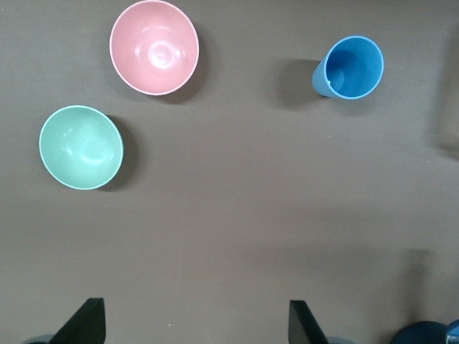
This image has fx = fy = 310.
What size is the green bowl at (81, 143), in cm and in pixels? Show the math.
Actual size: about 13.5 cm
Edges: (50, 116), (112, 178)
Size in the image = sqrt((112 - 50)^2 + (178 - 116)^2) = 88 px
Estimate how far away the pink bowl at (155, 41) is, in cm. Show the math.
Actual size: about 13.4 cm
Edges: (110, 47), (198, 47)
Size in the image = 198 - 110 = 88 px
Depth = focal length * actual size / size in the image = 310 * 13.4 / 88 = 47.2 cm
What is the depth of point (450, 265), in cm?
60.3
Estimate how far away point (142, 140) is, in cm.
55.2
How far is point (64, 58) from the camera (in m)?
0.522
